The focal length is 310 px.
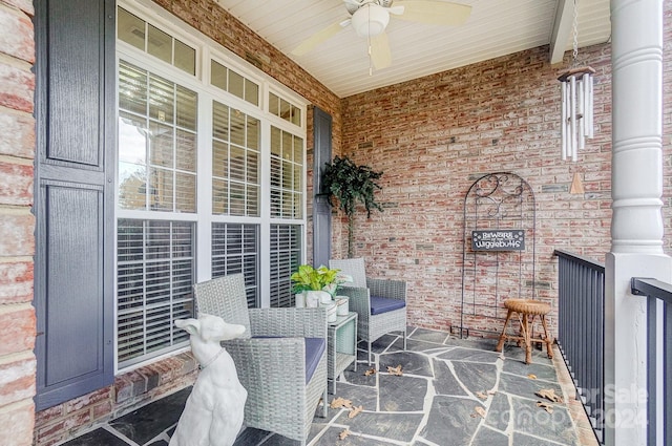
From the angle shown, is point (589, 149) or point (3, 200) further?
point (589, 149)

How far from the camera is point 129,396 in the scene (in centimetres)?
223

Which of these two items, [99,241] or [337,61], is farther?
[337,61]

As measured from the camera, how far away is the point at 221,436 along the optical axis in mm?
1438

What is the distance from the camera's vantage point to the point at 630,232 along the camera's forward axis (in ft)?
4.66

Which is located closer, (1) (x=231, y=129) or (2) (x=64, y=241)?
(2) (x=64, y=241)

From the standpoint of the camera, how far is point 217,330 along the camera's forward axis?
1.49 m

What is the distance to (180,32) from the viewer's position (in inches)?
107

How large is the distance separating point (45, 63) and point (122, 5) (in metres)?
0.87

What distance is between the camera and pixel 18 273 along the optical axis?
2.02 feet

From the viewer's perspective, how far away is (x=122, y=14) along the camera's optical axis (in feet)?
7.68

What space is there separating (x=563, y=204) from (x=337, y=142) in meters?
3.05

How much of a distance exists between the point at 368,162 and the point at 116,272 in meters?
3.46

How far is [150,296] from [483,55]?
172 inches

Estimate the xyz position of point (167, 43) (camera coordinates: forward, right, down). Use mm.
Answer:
(2646, -1426, -1519)

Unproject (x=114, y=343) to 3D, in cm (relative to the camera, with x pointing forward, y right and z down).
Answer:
(220, -156, 85)

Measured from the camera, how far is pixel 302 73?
412 centimetres

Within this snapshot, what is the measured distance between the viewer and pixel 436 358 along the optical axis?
321 centimetres

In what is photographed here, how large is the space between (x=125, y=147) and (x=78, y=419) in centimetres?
186

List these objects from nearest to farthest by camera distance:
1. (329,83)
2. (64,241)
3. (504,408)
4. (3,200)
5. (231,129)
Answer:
1. (3,200)
2. (64,241)
3. (504,408)
4. (231,129)
5. (329,83)

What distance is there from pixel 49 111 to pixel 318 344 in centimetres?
220

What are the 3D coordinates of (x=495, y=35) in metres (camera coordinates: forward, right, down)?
(3.40, 1.73, -2.04)

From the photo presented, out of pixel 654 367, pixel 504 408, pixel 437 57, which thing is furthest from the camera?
pixel 437 57
